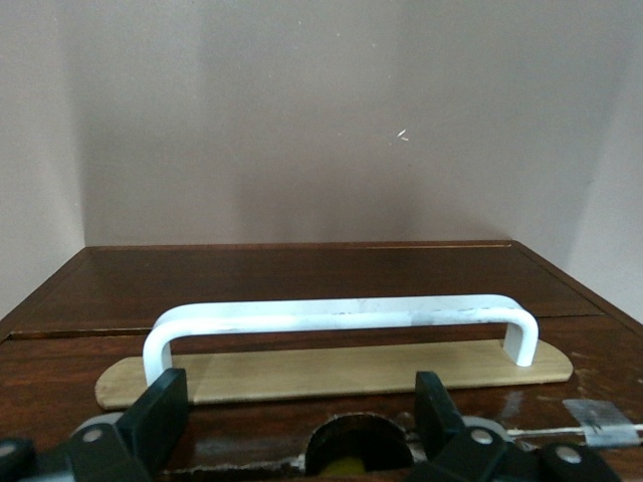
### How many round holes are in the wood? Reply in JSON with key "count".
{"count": 1}

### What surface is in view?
A dark brown wooden surface with pale grey walls around it.

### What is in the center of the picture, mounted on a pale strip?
A white handle

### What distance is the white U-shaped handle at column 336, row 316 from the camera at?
15.6 cm

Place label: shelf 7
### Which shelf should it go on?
It should go on shelf 7.

